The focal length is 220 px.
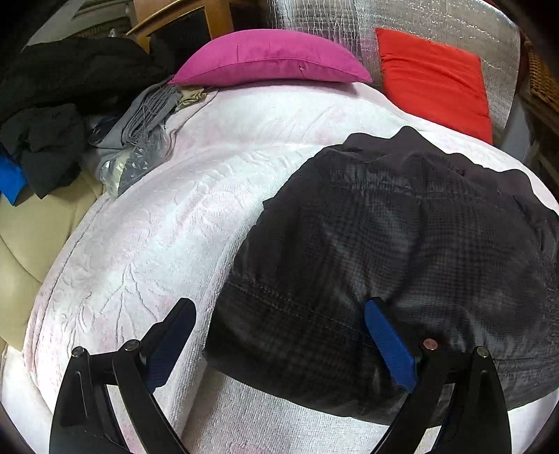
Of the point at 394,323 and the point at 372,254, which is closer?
the point at 394,323

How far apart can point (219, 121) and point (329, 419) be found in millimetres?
470

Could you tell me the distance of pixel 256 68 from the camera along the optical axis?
0.296m

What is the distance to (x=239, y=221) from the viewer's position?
21.9 centimetres

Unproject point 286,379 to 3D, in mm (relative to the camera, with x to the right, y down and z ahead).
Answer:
(4, 69, 90)

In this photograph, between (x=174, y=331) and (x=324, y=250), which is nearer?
(x=174, y=331)

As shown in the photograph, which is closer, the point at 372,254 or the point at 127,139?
the point at 372,254

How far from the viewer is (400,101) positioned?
1.337 ft

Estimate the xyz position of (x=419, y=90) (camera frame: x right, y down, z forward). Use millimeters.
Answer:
(380, -401, 381)

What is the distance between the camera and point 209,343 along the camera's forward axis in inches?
4.20

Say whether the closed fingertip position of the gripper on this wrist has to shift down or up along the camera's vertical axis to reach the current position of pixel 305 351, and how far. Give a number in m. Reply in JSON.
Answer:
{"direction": "down", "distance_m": 0.021}

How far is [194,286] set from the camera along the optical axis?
17.8 cm

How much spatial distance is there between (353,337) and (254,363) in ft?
0.172

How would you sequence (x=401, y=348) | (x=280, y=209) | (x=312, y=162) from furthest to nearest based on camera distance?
(x=312, y=162) > (x=280, y=209) > (x=401, y=348)

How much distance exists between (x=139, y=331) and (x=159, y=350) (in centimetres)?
12.6

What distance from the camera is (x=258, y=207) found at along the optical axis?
229 millimetres

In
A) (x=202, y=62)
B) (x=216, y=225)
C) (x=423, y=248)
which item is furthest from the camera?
(x=202, y=62)

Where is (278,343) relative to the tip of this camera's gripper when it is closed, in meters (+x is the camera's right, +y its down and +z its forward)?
(0.000, 0.018, -0.031)

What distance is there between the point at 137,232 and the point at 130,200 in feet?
0.377

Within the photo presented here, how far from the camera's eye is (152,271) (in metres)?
0.197

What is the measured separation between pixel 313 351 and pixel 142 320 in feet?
0.528

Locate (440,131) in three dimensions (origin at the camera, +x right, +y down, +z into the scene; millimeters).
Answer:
(351, -234, 322)

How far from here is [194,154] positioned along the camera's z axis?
1.256ft

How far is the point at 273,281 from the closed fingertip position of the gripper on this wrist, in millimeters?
16

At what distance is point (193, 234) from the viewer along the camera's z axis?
220 millimetres

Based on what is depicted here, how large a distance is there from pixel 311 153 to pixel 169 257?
0.808 feet

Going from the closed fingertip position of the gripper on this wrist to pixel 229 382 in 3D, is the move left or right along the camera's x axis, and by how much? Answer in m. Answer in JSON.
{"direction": "left", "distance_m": 0.035}
